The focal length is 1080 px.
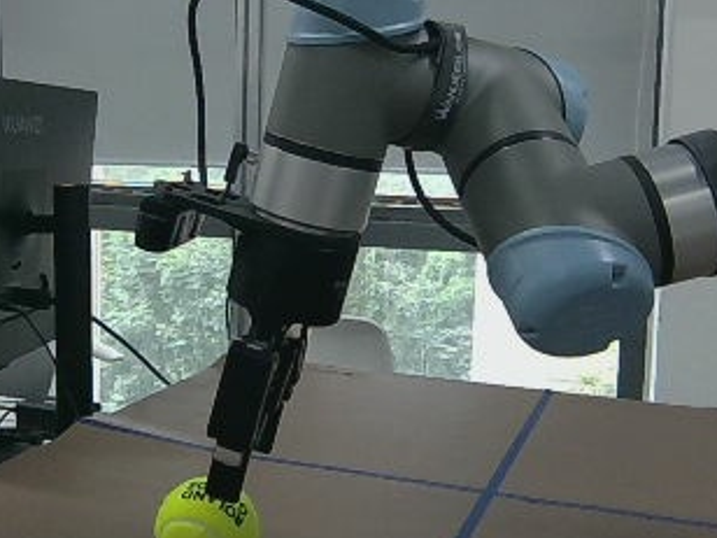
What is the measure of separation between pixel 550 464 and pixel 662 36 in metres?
1.573

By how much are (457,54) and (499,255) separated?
12.1 centimetres

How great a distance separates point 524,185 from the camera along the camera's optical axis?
2.023ft

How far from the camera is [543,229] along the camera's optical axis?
602mm

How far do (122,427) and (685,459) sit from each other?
0.534 meters

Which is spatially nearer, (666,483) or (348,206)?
(348,206)

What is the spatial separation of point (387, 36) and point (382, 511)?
410 millimetres

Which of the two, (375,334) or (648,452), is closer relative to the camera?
(648,452)

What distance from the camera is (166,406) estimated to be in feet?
3.715

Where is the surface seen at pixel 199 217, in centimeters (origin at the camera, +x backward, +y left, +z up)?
(-68.3, 10.2, 3.3)

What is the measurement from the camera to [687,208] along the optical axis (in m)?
0.603

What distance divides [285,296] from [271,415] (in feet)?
0.273

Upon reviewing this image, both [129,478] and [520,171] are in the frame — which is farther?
[129,478]

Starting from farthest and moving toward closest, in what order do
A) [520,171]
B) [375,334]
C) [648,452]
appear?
[375,334]
[648,452]
[520,171]

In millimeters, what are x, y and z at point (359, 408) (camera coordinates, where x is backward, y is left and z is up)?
(-1167, 0, -149)

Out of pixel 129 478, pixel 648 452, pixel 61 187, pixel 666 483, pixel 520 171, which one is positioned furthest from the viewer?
pixel 61 187

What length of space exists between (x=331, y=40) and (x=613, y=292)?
0.679 ft

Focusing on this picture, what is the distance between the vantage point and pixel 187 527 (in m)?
0.686

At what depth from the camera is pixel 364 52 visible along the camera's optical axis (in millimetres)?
614

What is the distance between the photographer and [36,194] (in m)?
1.200

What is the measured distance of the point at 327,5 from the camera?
607 millimetres

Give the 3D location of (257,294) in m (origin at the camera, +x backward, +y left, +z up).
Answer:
(-0.646, 0.061, -0.015)

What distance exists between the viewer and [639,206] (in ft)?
1.992
